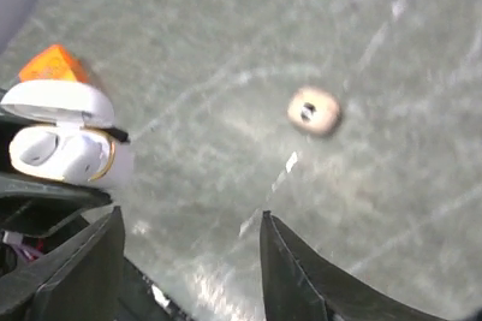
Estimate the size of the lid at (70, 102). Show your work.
Physical size ≈ 4.7 cm
Opposite edges: (3, 97), (112, 106)
Size in pixels = √((112 − 3)² + (106 − 97)²) = 109 px
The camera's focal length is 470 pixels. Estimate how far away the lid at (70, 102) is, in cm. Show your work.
Depth = focal length × physical size ÷ size in pixels = 470 × 4.7 ÷ 109 = 20.3 cm
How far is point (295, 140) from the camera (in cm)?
53.4
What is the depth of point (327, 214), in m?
0.498
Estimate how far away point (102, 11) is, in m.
0.702
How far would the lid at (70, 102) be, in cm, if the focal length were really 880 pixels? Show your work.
Depth = focal length × physical size ÷ size in pixels = 880 × 4.7 ÷ 109 = 37.9 cm
